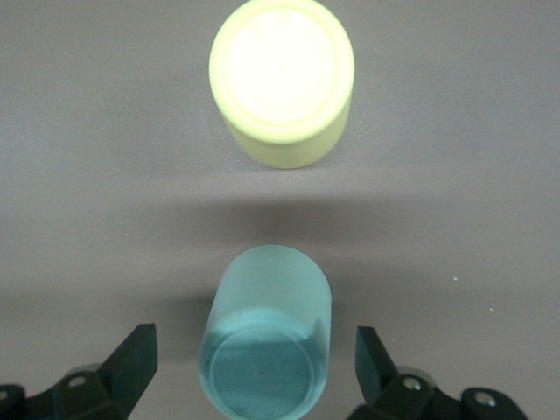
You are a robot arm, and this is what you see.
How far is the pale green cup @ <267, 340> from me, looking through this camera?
13.9 cm
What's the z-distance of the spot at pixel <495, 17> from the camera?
19.8 cm
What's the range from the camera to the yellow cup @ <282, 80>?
12.8 cm
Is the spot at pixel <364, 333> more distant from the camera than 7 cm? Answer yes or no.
yes
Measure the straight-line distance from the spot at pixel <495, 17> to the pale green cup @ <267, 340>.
22.1 cm
